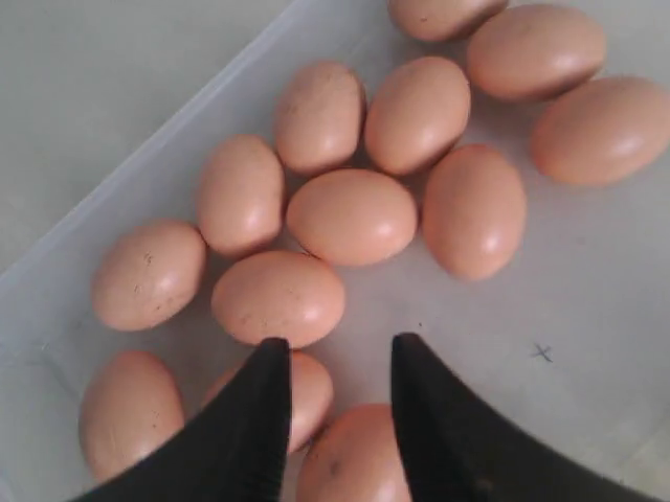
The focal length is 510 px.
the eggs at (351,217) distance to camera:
8.4 inches
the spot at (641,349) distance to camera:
9.1 inches
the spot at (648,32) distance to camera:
10.0 inches
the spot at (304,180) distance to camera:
9.3 inches
